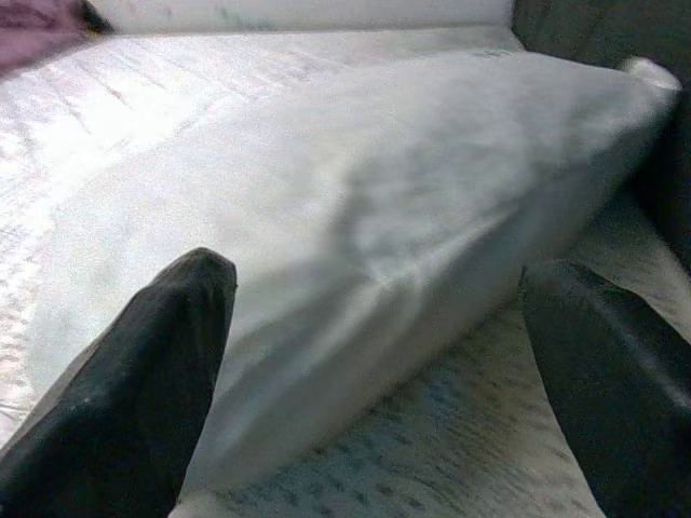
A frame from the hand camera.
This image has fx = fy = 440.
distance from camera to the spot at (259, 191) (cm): 24.6
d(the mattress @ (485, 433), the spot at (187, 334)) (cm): 25.7
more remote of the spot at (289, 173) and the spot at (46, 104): spot at (46, 104)
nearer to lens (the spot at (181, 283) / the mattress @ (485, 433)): spot at (181, 283)
